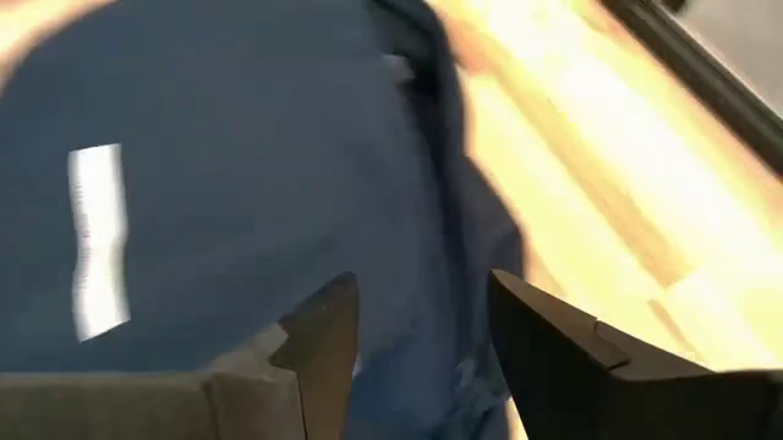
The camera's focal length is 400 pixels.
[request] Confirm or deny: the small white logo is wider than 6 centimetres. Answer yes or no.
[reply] No.
